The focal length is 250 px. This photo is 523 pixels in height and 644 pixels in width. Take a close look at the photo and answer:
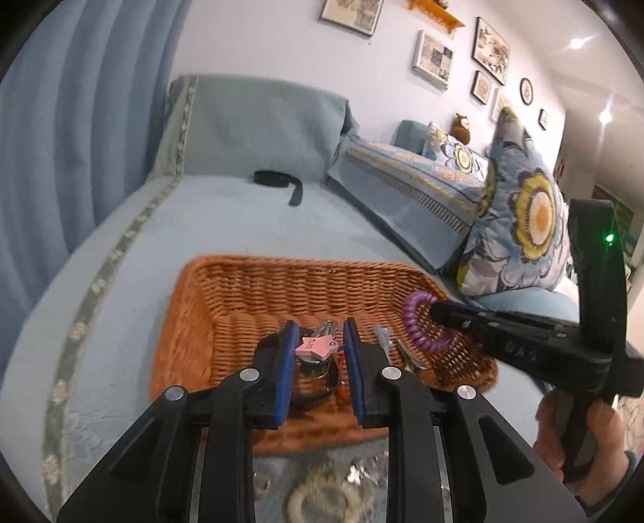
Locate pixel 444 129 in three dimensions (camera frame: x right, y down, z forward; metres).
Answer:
(0.809, -0.899, 1.301)

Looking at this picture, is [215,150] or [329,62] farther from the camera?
[329,62]

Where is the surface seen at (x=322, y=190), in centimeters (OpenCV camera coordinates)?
(0.5, -28.7, 91.1)

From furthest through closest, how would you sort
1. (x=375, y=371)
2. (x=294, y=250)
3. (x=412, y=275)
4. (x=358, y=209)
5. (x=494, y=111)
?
(x=494, y=111), (x=358, y=209), (x=294, y=250), (x=412, y=275), (x=375, y=371)

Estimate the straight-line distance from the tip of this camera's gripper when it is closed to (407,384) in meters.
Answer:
0.067

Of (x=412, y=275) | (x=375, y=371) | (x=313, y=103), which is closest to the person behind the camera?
(x=375, y=371)

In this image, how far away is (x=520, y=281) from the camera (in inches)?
15.09

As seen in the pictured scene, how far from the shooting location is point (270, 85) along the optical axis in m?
0.813

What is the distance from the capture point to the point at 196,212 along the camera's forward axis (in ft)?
1.657

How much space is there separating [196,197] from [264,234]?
297 millimetres

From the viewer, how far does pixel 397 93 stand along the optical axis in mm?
1097

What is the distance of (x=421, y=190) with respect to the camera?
1.922ft

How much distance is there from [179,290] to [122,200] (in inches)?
25.89

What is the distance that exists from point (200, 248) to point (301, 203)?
1.246 ft

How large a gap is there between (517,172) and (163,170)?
3.563 ft

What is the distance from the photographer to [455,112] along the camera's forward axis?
124.6cm

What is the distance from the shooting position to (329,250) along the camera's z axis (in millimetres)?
462

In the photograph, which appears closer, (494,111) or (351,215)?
(351,215)

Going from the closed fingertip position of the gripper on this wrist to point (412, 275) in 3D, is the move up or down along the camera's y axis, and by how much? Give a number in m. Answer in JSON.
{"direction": "up", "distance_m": 0.023}

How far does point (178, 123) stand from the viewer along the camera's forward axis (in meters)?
0.736

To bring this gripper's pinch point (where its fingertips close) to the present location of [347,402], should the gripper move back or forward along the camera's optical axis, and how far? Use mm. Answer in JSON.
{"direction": "forward", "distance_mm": 42}

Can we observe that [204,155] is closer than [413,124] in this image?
Yes

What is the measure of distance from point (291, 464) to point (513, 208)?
484 mm

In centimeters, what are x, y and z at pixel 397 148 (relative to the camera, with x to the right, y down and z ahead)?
(31.8, -48.9, 91.3)

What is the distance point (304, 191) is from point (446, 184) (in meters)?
0.477

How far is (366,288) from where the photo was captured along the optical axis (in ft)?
0.979

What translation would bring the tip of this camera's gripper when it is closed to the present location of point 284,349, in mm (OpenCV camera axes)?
(-14, -2, -36)
